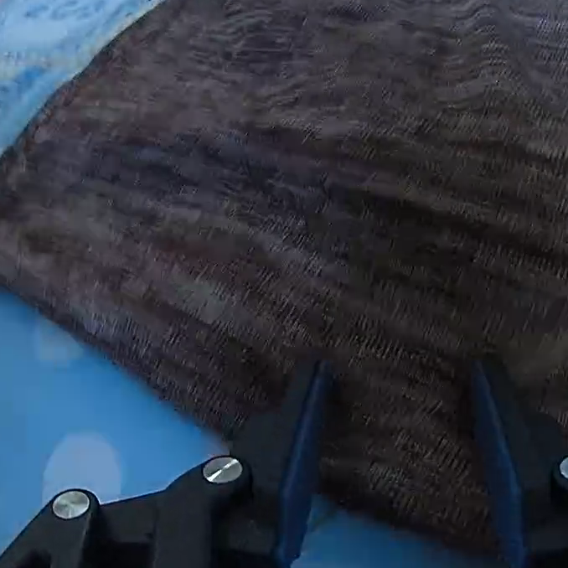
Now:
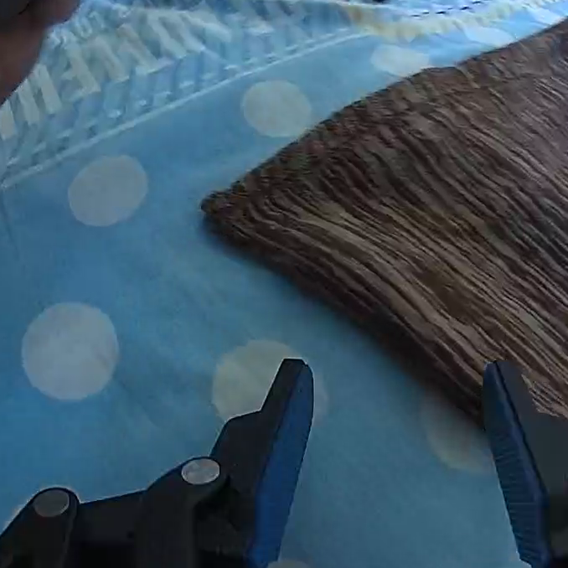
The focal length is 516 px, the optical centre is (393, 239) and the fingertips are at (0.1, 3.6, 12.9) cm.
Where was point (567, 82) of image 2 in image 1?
[200, 13]
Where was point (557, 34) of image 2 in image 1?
out of view
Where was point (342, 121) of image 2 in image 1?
[0, 166]
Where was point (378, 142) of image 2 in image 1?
[18, 168]
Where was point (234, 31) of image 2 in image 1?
out of view
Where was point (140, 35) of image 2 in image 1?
out of view
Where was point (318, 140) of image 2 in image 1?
out of view
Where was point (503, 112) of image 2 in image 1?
[115, 79]
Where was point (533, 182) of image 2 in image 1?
[109, 122]
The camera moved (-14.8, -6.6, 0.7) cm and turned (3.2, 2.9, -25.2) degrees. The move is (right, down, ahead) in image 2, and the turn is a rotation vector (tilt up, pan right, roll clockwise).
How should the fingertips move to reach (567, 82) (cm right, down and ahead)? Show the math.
Same point in image 1: (200, 13)
Lens distortion: too large to triangulate
Depth ≈ 24.8 cm
Right of the camera ≈ 9.0 cm
Down from the camera ≈ -8.1 cm
From the fingertips = (right, down, depth) − fingertips = (9.0, -8.1, 24.8) − (0.1, 3.6, 12.9) = (8.9, -11.7, 11.9) cm
Would the fingertips close on that exact spot? no
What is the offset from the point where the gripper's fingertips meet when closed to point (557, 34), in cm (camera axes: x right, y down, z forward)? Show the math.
Same point in image 1: out of view, so can't triangulate
Depth ≈ 27.0 cm
Right of the camera ≈ 9.4 cm
Down from the camera ≈ -11.8 cm
From the fingertips = (right, down, depth) − fingertips = (9.4, -11.8, 27.0) − (0.1, 3.6, 12.9) = (9.3, -15.4, 14.1) cm
Would the fingertips close on that exact spot? no
